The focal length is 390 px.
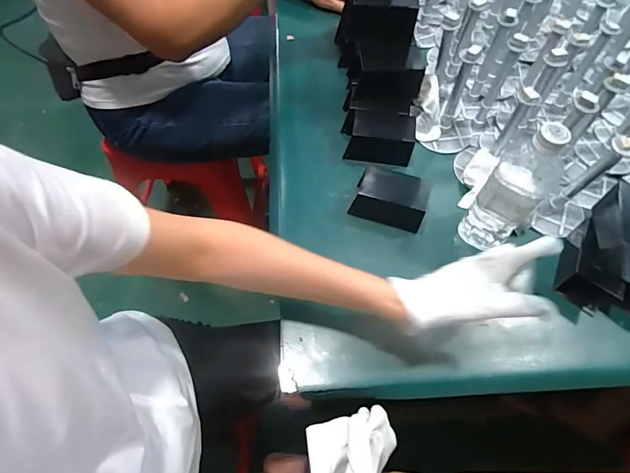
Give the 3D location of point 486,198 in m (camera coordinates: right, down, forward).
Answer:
(0.206, -0.046, 0.471)

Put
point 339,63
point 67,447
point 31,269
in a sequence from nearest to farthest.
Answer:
point 31,269 → point 67,447 → point 339,63

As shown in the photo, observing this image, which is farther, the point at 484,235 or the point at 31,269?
the point at 484,235

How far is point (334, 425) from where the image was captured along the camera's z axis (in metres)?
0.392

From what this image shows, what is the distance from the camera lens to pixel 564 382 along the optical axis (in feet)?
1.554

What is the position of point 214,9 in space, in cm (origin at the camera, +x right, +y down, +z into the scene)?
(-15.3, -34.4, 59.3)

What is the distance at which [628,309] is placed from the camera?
504 mm

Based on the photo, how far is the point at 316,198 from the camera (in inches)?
24.28

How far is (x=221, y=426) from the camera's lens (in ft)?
2.368

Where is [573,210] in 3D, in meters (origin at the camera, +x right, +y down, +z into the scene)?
(0.383, -0.038, 0.579)

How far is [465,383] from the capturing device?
47.1cm

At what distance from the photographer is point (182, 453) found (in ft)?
1.506

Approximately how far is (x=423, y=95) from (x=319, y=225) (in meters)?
0.275

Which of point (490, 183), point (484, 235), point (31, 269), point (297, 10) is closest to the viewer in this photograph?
point (31, 269)

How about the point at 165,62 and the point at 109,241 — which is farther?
the point at 165,62

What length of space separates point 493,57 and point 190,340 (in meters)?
0.641

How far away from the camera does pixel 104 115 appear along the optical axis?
80.3 cm

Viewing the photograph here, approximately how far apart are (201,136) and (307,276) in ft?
1.751

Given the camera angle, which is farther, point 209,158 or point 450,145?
point 209,158

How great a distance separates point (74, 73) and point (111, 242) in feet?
2.110

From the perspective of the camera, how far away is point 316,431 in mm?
392

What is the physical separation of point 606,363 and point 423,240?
266mm

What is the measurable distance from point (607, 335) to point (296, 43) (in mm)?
738
